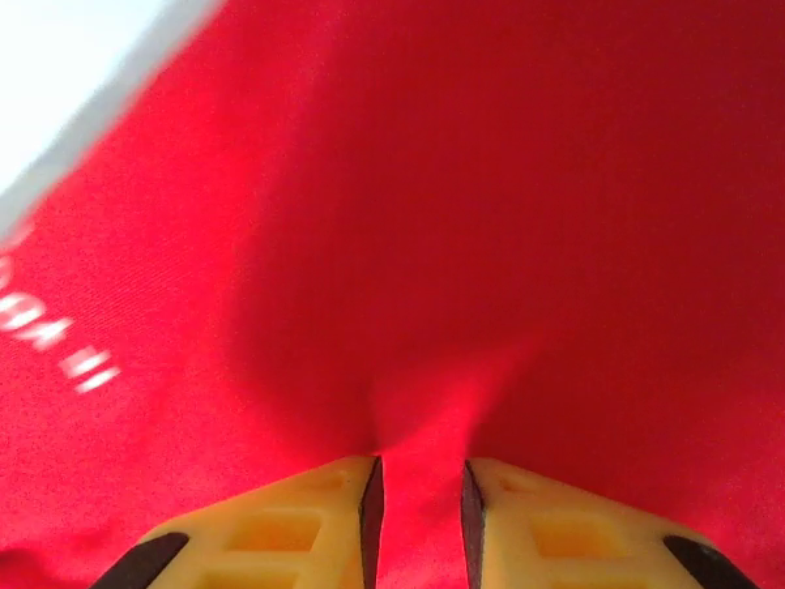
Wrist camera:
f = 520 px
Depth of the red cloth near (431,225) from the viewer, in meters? 0.079
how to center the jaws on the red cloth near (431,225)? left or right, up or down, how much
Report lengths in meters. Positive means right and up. [0.001, 0.047]
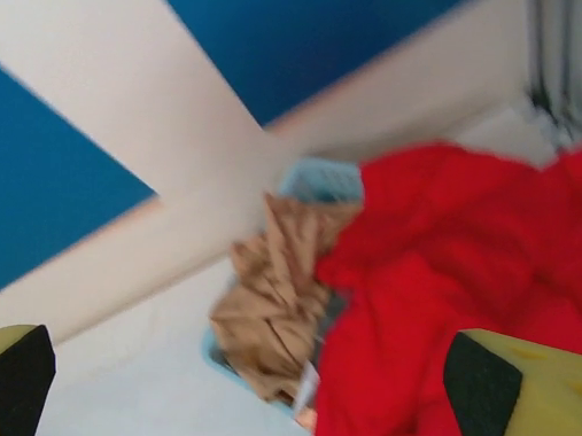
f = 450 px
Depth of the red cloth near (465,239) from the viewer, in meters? 0.278
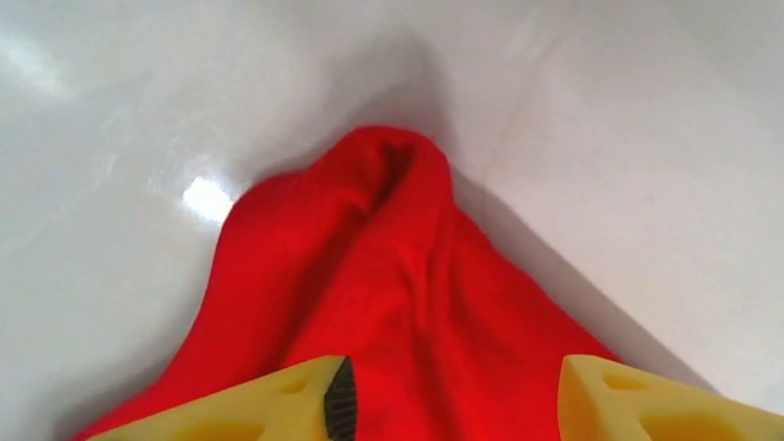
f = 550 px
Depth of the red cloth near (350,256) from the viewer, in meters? 0.134
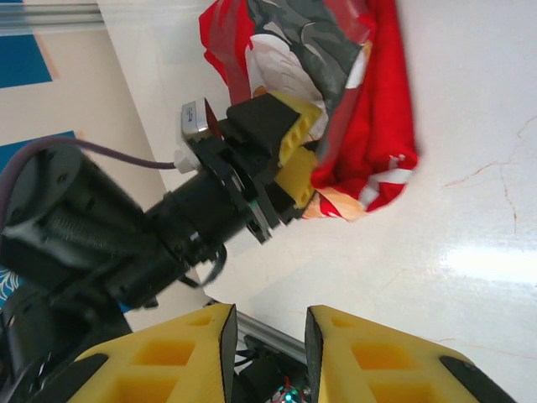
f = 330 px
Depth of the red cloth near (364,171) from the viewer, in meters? 0.254
